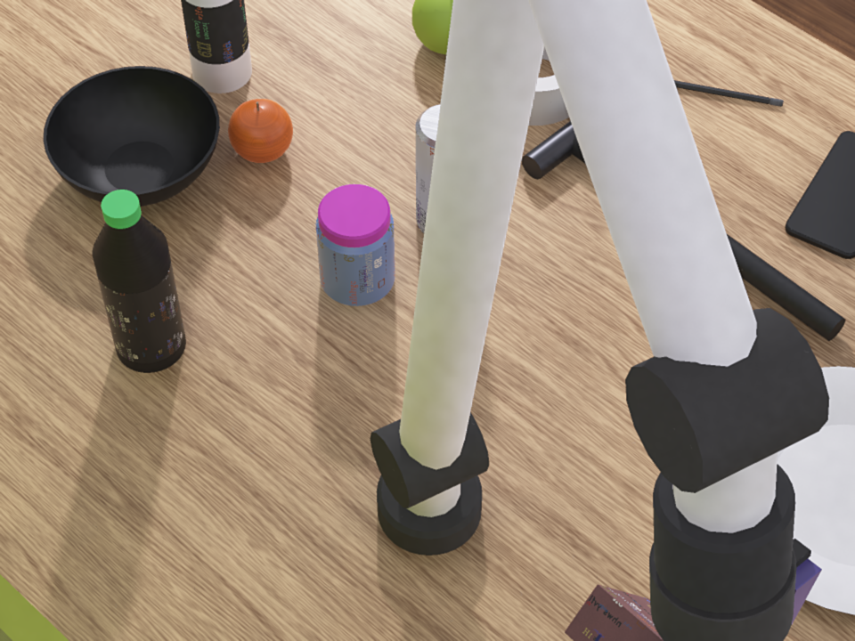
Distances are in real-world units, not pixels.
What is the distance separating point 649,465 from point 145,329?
0.442 m

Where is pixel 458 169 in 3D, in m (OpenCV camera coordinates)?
(0.017, -0.086, 0.984)

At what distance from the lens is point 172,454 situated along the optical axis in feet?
4.825

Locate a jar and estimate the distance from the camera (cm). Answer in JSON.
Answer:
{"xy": [355, 245], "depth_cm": 149.2}

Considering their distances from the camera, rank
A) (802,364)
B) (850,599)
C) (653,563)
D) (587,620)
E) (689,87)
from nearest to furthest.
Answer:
(802,364)
(653,563)
(587,620)
(850,599)
(689,87)

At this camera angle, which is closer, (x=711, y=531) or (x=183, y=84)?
(x=711, y=531)

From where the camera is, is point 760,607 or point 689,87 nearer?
point 760,607

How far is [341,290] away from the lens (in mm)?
1543

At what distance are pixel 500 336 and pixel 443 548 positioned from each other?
228mm

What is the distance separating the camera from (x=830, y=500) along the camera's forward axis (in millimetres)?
1439

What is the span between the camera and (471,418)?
134.2 cm

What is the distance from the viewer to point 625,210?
79.3 centimetres

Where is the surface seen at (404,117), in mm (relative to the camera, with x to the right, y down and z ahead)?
(-22, -199, 1703)

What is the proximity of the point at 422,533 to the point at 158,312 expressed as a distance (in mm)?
294

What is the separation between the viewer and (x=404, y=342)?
1541 millimetres

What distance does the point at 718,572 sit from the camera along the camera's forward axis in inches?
33.97

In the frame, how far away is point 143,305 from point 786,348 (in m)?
0.758

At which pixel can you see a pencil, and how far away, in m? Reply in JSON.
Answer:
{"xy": [728, 93], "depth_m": 1.714}

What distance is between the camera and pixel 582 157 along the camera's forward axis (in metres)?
1.652
